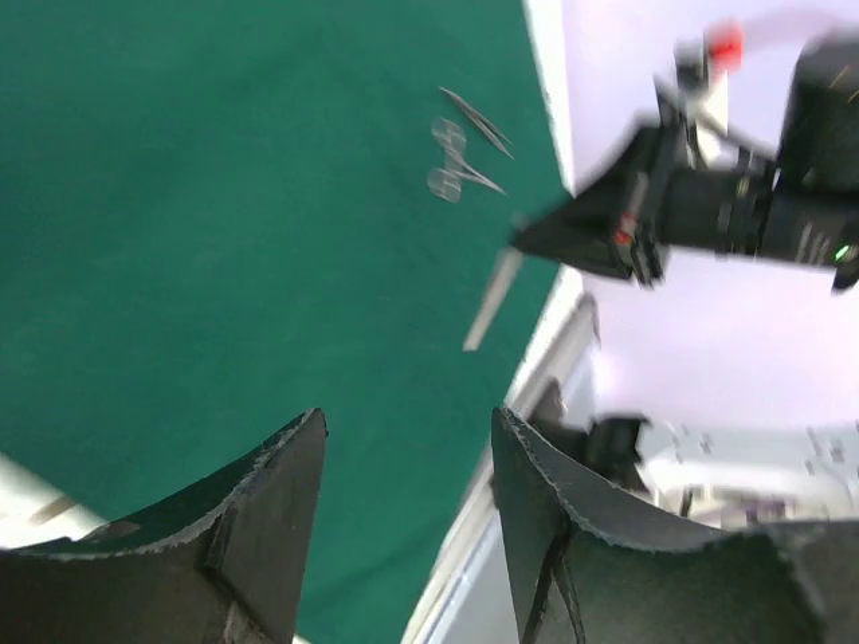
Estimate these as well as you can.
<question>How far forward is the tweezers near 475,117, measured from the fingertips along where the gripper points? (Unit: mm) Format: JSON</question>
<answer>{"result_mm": 377}</answer>
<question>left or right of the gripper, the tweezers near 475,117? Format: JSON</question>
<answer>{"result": "right"}</answer>
